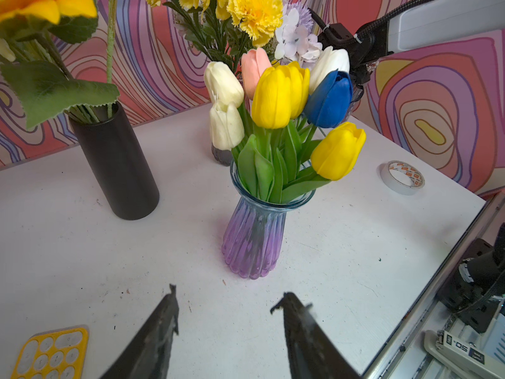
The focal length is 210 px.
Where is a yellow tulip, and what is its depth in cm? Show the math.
Location: (335, 154)
Edge pixels: (323, 139), (355, 162)
Apparent size = √((355 - 323)² + (162 - 139)²) = 39 px
Actual size ≈ 2.9 cm
Distance = focal length · actual size / apparent size = 210 · 2.9 / 39 = 15.6 cm
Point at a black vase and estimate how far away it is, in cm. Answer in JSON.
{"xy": [108, 141], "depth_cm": 30.6}
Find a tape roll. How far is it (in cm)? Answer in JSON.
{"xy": [407, 188], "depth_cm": 51.4}
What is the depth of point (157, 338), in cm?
7.4
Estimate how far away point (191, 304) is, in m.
0.351
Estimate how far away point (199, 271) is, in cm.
38.5
